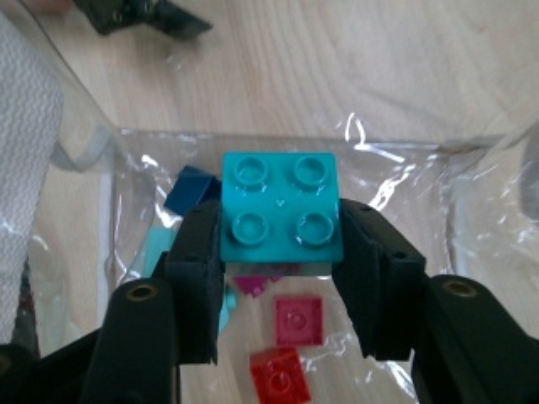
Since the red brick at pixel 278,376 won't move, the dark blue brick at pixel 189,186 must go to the right in the image to meet it.
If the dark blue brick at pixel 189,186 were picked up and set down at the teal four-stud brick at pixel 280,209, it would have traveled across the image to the right.
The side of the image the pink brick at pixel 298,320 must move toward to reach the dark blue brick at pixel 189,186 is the left.
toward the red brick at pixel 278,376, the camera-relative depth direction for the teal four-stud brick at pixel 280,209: farther
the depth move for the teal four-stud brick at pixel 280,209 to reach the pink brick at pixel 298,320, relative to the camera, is farther
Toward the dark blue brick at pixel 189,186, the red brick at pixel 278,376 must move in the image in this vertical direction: up.
